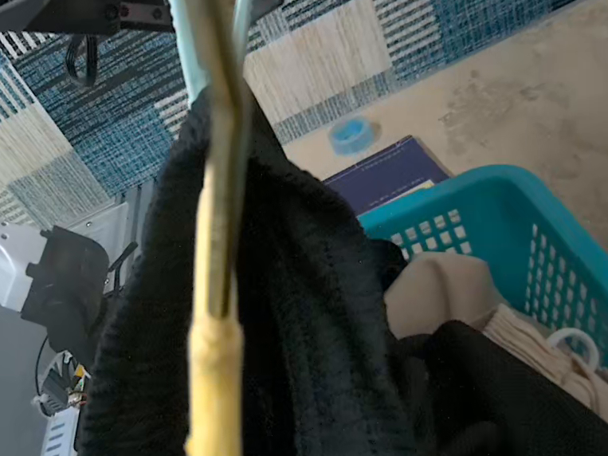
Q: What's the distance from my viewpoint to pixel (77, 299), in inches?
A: About 18.9 inches
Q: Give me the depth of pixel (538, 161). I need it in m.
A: About 0.548 meters
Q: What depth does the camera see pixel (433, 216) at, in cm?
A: About 41.6 centimeters
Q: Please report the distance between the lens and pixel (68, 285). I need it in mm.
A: About 473 millimeters
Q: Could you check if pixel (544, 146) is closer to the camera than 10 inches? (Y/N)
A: N
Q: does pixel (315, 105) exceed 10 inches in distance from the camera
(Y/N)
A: Y
